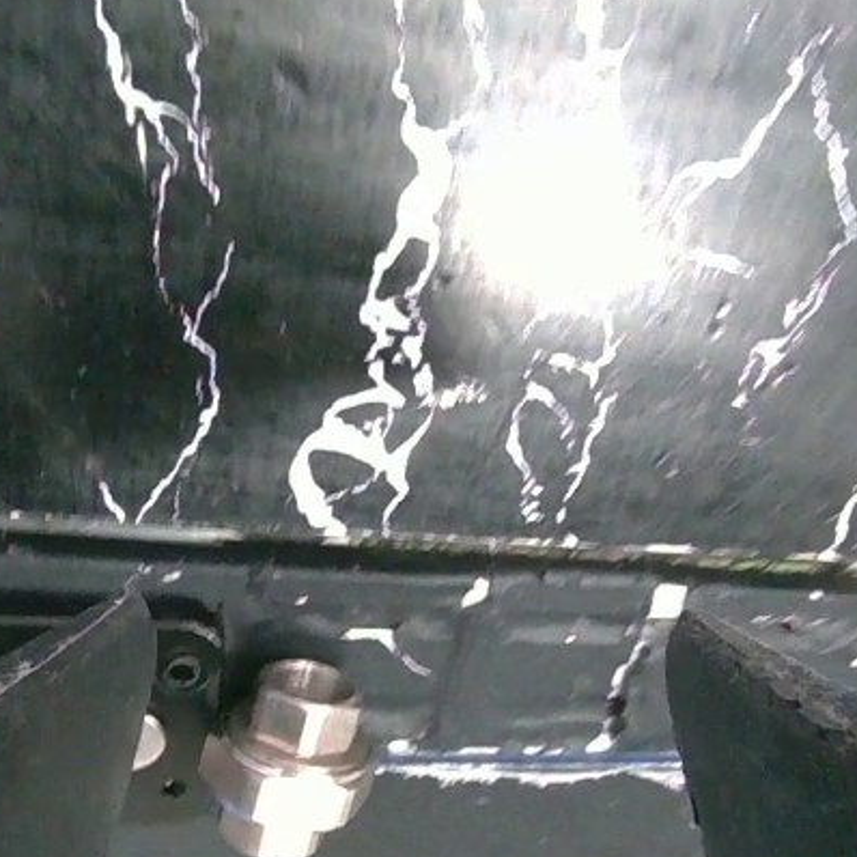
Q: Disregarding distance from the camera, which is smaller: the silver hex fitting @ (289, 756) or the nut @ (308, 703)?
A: the nut
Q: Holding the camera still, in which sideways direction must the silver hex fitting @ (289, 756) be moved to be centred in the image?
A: right
